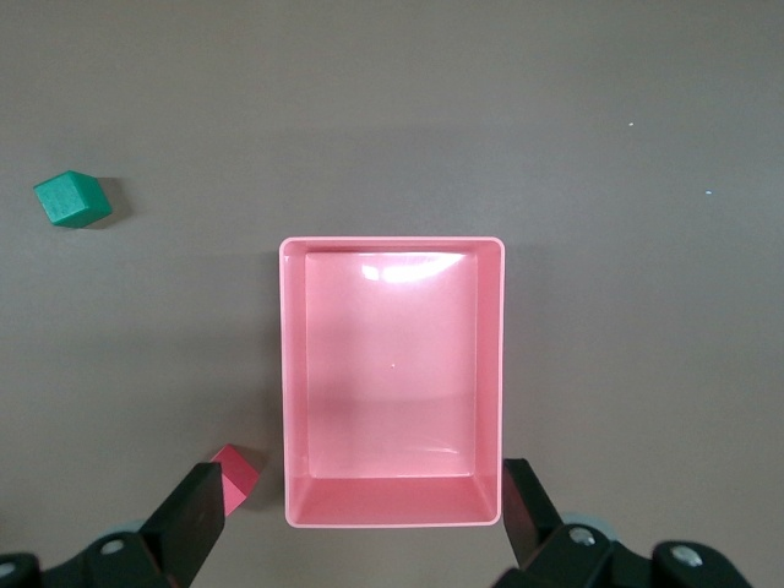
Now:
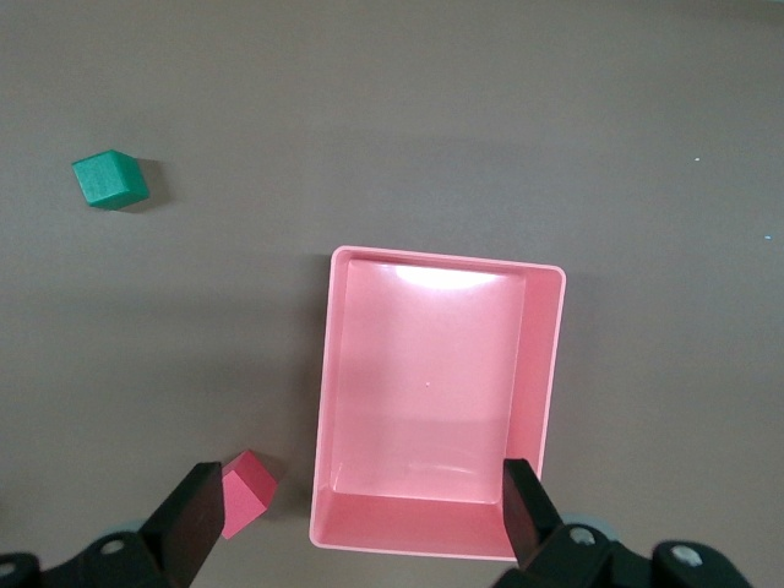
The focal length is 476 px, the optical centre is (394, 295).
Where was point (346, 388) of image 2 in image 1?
[315, 377]
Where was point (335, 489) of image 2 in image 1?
[315, 475]
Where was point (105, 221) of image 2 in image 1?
[72, 239]
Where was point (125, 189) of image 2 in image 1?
[85, 206]
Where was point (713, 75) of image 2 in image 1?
[637, 42]
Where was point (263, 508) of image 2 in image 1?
[244, 497]
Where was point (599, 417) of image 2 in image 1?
[563, 382]
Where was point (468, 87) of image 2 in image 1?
[402, 78]
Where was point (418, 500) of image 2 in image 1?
[395, 479]
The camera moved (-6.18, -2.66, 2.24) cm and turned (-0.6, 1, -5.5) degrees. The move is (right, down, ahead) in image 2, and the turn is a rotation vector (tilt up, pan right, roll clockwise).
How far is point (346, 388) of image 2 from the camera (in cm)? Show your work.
Match in image 1: (315, 377)
Lens distortion: small
With the camera's turn undone = (315, 377) rotated by (0.6, -1, 5.5) degrees = (299, 364)
Parallax in x = 299 - 346 = -47 px
Pixels from centre = 299 - 394 = -95 px
Depth = (focal length * move right - pixels from centre * move ahead) / parallax = (476 * (-6.18) - (-95) * 2.24) / (-47) = (-2941.68 - (-212.8)) / (-47) = -2728.88 / (-47) = 58.1 cm
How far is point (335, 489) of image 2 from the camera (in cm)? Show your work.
Match in image 1: (315, 475)
Lens distortion: small
With the camera's turn undone = (315, 475) rotated by (0.6, -1, 5.5) degrees = (290, 461)
Parallax in x = 290 - 335 = -45 px
Pixels from centre = 290 - 394 = -104 px
Depth = (focal length * move right - pixels from centre * move ahead) / parallax = (476 * (-6.18) - (-104) * 2.24) / (-45) = (-2941.68 - (-232.96)) / (-45) = -2708.72 / (-45) = 60.2 cm
